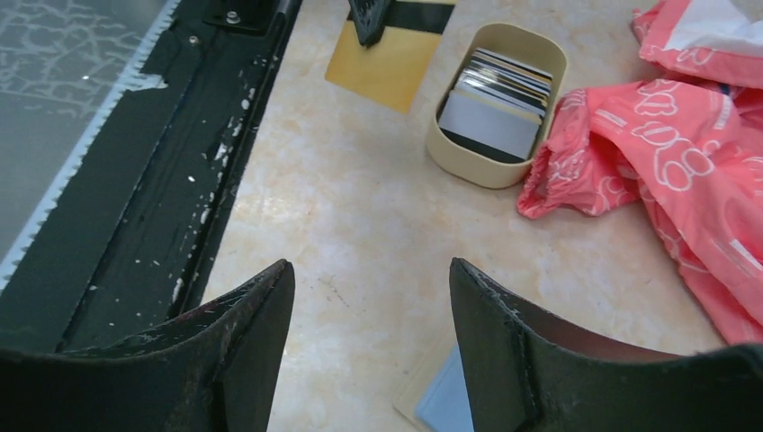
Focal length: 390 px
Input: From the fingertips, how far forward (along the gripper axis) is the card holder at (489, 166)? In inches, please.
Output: Estimated 6.5 in.
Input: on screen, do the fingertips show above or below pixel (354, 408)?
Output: In the picture, the fingertips are above pixel (354, 408).
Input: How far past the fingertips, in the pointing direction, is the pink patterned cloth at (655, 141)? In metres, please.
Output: 0.170 m ahead.
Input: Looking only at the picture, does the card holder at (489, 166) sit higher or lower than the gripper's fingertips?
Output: In the picture, the card holder at (489, 166) appears higher than the gripper's fingertips.
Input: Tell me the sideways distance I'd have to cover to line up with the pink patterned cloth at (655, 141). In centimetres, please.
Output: My estimate is 22.8 cm to the right.
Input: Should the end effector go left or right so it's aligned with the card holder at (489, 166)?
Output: Right, that's it.
